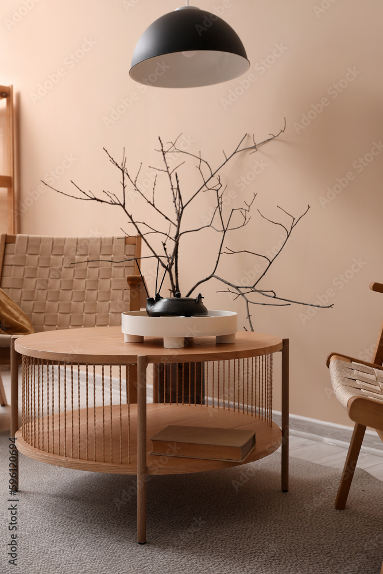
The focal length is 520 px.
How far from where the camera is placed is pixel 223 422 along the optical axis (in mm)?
1740

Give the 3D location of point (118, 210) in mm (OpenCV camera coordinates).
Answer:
(-454, -470, 3217)

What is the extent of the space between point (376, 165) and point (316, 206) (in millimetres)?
308

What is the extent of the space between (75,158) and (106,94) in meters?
0.47

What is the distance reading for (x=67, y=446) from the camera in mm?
1515

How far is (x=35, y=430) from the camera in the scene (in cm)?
155

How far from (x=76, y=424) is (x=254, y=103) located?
1.67 m

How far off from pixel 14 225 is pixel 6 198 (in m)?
0.24

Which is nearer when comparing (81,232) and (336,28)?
(336,28)

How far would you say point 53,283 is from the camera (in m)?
2.69

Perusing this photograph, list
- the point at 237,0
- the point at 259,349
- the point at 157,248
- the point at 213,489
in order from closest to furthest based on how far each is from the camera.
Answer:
the point at 259,349 < the point at 213,489 < the point at 237,0 < the point at 157,248

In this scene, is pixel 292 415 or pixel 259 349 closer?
pixel 259 349

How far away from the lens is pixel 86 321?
8.49ft

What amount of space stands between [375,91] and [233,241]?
0.93 meters

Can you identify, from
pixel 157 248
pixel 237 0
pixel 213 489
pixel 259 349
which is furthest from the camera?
pixel 157 248

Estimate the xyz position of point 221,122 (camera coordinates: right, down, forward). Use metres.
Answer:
(0.15, -0.83, 2.62)

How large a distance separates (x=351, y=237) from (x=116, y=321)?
3.80ft

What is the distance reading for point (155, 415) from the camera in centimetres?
183

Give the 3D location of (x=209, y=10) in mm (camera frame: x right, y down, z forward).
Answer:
(90, -1400, 2639)

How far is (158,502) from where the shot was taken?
1.59m

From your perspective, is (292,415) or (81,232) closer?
(292,415)

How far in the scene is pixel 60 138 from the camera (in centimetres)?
357

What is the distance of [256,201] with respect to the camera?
2.49 meters
